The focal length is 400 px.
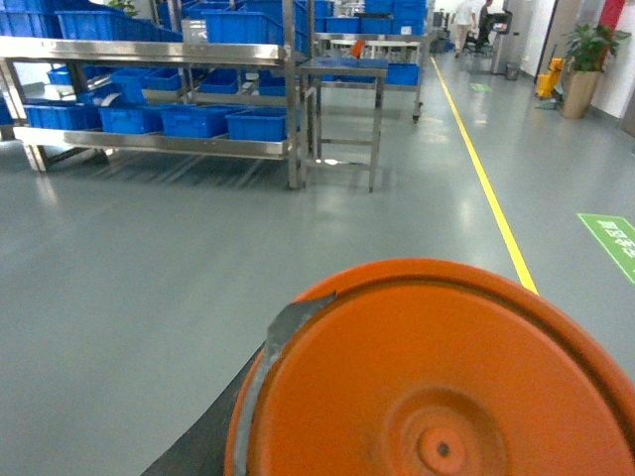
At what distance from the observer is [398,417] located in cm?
10.4

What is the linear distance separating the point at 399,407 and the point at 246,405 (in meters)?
0.041

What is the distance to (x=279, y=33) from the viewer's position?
2.382 m

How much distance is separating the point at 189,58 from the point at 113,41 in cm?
45.6

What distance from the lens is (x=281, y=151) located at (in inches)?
96.27

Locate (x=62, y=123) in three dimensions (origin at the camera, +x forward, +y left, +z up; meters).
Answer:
(2.577, 1.704, 0.805)

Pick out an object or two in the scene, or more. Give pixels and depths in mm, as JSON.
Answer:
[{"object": "orange cap", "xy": [437, 388], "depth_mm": 107}]

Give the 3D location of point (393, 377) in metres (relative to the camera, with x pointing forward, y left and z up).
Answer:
(0.109, -0.019, -0.036)

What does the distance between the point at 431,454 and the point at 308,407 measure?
1.29 inches

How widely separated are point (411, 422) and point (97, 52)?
110.70 inches

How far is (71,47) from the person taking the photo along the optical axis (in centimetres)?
230.0

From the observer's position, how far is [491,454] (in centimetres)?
9.6

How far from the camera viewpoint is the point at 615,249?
2087 mm

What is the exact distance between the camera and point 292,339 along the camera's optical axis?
0.382 feet

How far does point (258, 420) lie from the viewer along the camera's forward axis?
0.104 metres
